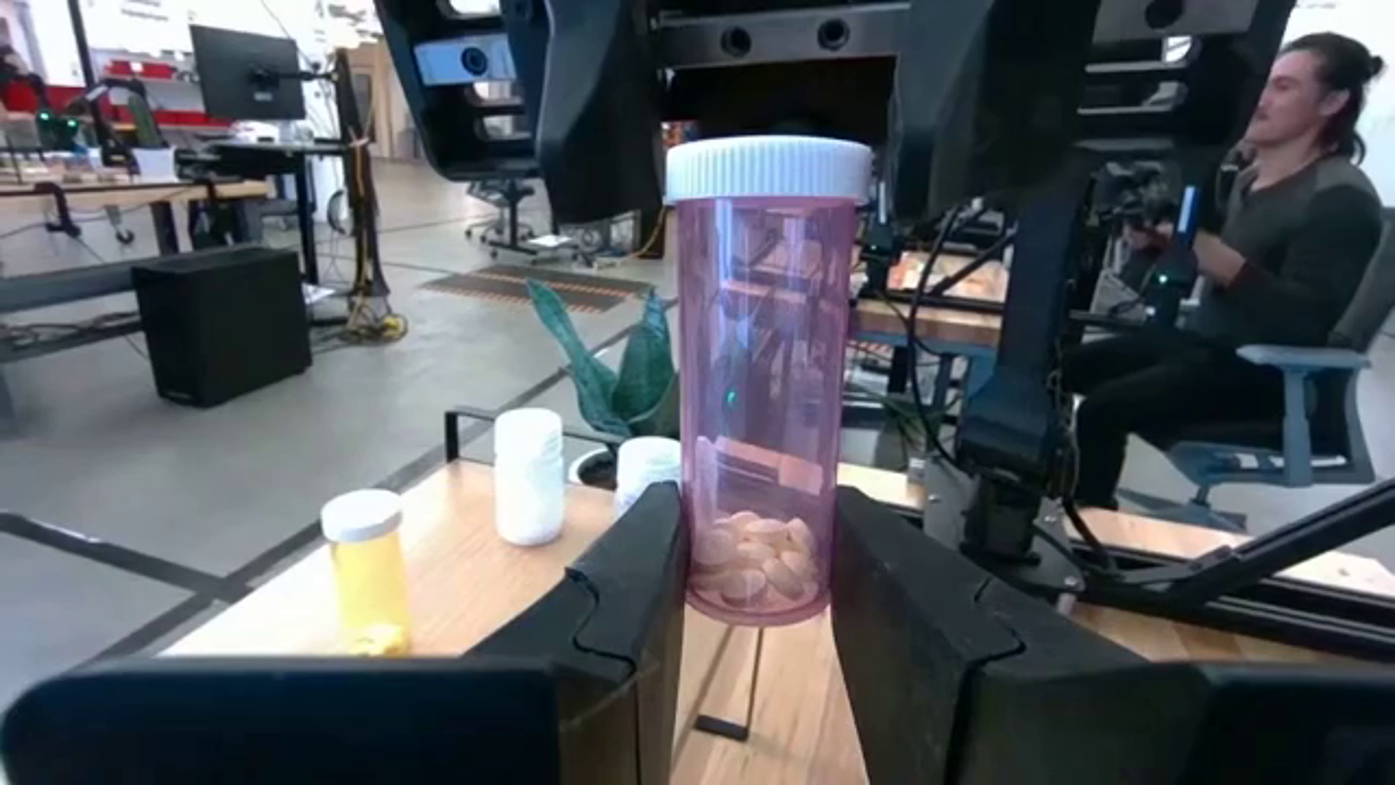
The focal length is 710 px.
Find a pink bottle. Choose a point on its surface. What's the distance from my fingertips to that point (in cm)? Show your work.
Where the fingertips would meet: pixel (767, 522), depth ~ 11.0 cm
Pink bottle: pixel (759, 415), depth ~ 9.2 cm
Forward = object depth - fingertip depth = 9.2 - 11.0 = -1.8 cm
Right of the fingertips ~ -0.3 cm
Down from the fingertips ~ -1.7 cm
Straight-line distance = sqrt(forward**2 + right**2 + down**2) = sqrt((-1.8)**2 + (-0.3)**2 + (-1.7)**2) = 2.5 cm
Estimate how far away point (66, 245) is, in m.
2.974
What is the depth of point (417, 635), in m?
0.282
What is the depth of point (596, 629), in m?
0.063
